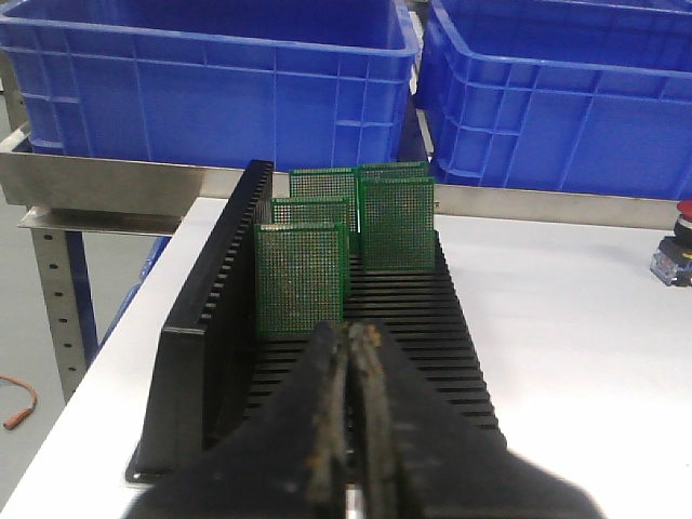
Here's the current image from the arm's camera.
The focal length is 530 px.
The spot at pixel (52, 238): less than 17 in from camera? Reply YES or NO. NO
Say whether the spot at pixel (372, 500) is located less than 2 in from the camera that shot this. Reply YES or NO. NO
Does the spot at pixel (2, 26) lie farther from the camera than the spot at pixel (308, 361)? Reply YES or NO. YES
